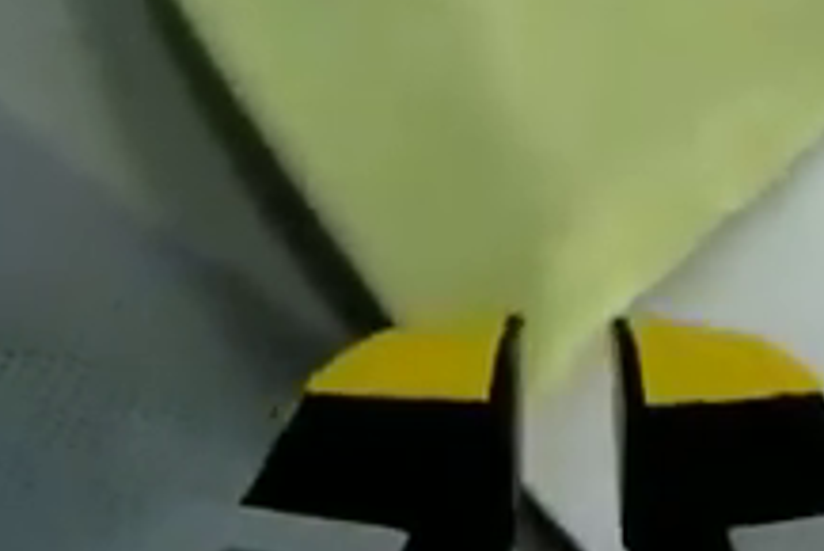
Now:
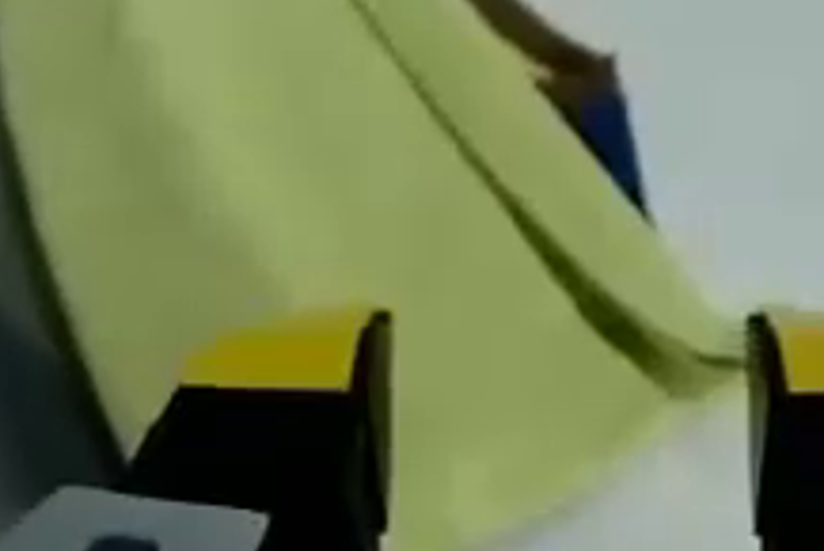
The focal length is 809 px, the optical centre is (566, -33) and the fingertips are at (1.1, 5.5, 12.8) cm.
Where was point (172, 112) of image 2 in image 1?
out of view
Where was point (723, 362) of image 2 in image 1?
out of view
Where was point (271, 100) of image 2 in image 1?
out of view
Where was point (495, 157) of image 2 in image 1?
out of view
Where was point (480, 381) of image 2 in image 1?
[700, 46]
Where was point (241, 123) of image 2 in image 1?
out of view
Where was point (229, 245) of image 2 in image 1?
out of view
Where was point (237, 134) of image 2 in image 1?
out of view
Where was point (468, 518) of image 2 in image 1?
[720, 187]
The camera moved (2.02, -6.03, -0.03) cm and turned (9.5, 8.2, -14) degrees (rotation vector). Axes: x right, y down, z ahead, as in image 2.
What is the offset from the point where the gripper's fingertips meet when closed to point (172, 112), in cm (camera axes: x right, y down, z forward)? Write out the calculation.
In image 1: out of view, so can't triangulate
Depth ≈ 25.5 cm
Right of the camera ≈ -13.7 cm
Down from the camera ≈ 5.0 cm
Offset = (right, down, depth) - fingertips = (-13.7, 5.0, 25.5) - (1.1, 5.5, 12.8) = (-14.8, -0.5, 12.7) cm
Would closing now pinch that exact spot? no
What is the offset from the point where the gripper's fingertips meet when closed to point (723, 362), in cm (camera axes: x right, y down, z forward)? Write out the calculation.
In image 1: out of view, so can't triangulate
Depth ≈ 22.1 cm
Right of the camera ≈ 4.8 cm
Down from the camera ≈ 12.0 cm
Offset = (right, down, depth) - fingertips = (4.8, 12.0, 22.1) - (1.1, 5.5, 12.8) = (3.7, 6.5, 9.3) cm
Would closing now pinch that exact spot? no
